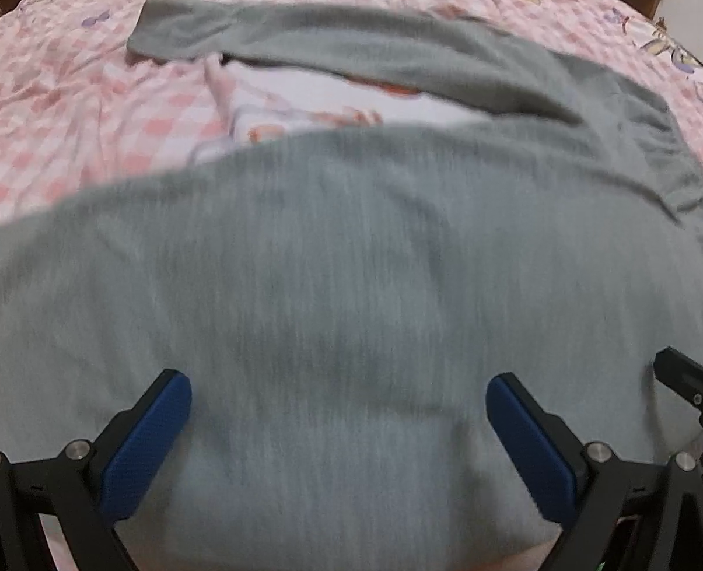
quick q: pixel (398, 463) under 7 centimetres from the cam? No.
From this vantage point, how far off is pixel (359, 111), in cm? Around 18.3 centimetres.
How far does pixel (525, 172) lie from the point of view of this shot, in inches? Around 5.9 inches.
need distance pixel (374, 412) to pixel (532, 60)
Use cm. Around 35.0 centimetres.
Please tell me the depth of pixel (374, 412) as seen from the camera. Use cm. Around 11.5 centimetres.
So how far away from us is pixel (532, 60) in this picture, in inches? Around 10.6 inches.
